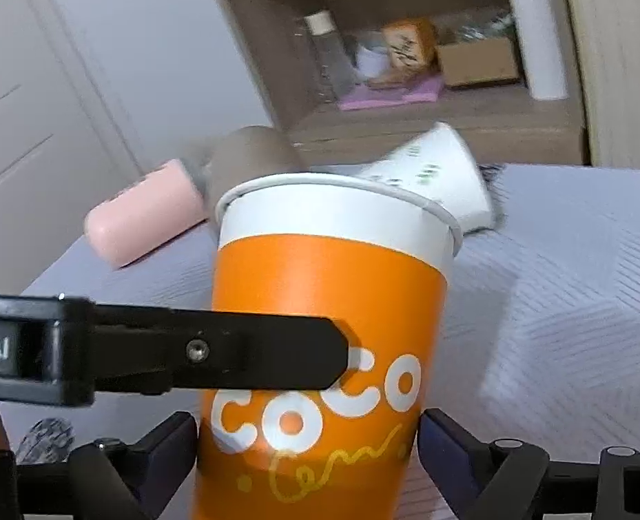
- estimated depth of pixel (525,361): 223 mm
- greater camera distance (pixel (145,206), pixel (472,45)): pixel (472,45)
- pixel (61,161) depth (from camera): 1386 mm
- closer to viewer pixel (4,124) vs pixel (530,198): pixel (530,198)
